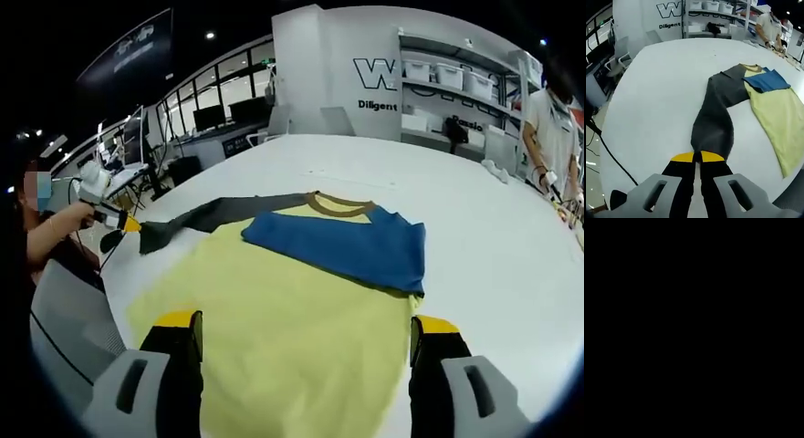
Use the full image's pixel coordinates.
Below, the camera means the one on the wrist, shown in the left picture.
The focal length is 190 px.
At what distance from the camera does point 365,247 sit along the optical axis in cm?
27.2

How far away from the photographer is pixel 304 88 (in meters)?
2.026

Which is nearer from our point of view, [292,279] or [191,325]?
[191,325]

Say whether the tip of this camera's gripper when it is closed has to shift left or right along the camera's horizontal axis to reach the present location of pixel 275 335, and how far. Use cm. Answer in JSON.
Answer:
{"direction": "left", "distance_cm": 4.1}

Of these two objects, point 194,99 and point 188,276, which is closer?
point 188,276

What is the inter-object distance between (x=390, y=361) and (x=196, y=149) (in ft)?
8.888

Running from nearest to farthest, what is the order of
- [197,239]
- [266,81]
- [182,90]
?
[197,239] < [266,81] < [182,90]

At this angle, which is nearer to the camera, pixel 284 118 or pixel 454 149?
pixel 454 149

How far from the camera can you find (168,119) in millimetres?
4185

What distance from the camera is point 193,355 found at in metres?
0.066

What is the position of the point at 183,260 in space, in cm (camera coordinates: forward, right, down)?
(28.8, -20.8, 5.6)

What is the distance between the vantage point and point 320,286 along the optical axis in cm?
23.2

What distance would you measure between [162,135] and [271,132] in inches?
202.61

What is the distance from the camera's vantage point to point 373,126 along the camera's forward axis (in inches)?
85.94

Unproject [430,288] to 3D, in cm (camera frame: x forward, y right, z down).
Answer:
(20.3, 16.9, 7.9)

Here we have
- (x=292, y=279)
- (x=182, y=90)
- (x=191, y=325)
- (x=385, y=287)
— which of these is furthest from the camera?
(x=182, y=90)

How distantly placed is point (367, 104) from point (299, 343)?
2699 mm

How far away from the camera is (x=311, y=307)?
21.0cm

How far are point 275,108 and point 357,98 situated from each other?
110.0 cm

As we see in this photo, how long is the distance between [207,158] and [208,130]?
786 millimetres

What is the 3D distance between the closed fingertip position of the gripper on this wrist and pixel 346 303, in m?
0.096

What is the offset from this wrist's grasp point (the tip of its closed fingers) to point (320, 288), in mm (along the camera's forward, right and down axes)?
(102, 11, 19)

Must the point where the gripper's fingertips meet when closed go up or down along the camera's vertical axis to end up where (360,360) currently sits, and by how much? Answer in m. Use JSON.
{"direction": "down", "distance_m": 0.075}

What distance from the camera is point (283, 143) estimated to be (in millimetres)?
938

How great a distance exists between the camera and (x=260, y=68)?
261.6cm

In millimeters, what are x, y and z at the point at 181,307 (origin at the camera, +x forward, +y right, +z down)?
(213, -167, 110)

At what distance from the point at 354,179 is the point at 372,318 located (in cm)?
37.6
